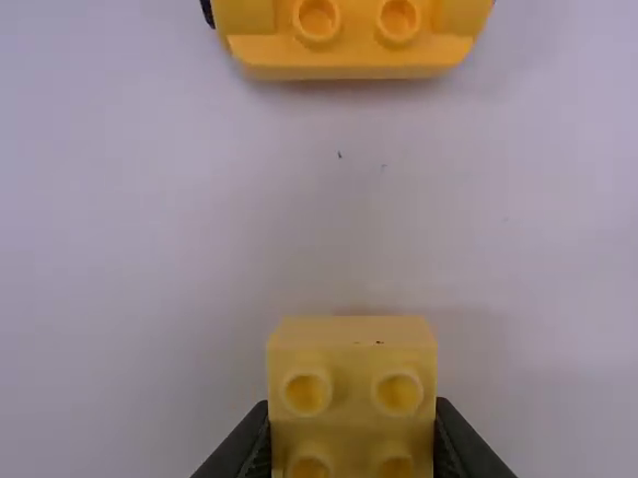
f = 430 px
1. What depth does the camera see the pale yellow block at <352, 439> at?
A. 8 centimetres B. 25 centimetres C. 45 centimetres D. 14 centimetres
A.
